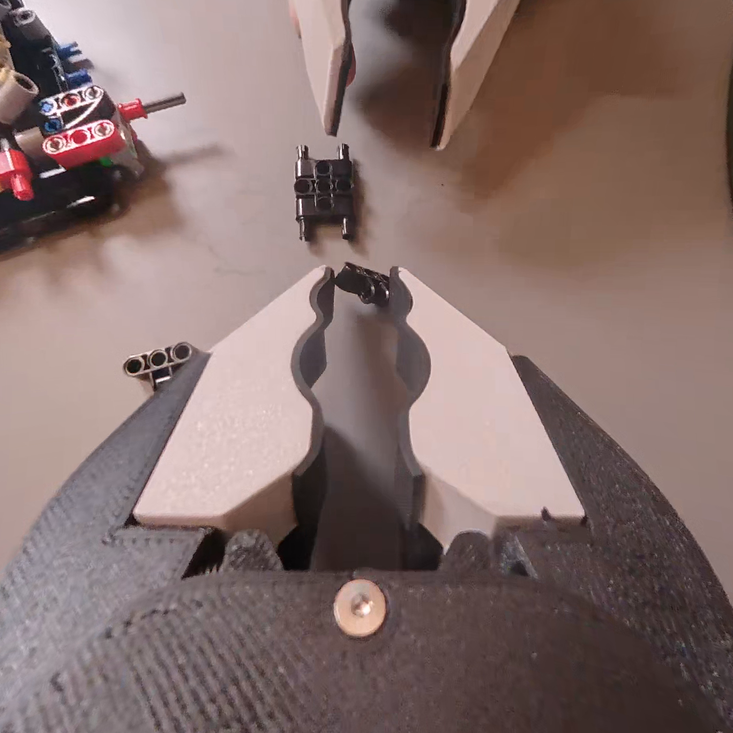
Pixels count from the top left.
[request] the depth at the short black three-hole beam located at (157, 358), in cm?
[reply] 14.9
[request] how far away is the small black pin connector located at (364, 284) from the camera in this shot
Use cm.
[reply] 14.7
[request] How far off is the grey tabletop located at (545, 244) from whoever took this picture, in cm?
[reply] 16.8
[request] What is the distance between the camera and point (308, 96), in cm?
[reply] 17.1
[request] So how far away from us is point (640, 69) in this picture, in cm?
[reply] 18.2
